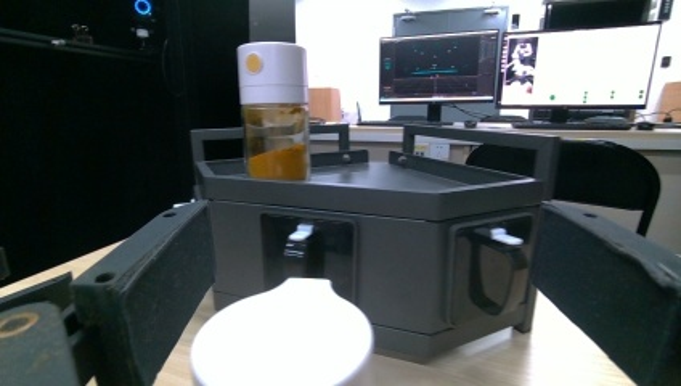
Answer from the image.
Input: Compute the depth of the white cap located at (273, 68) in camera coordinates.
Output: 24.0 centimetres
Input: How wide must the gripper open to fit around the white cap located at (273, 68)?
Output: 4.7 centimetres
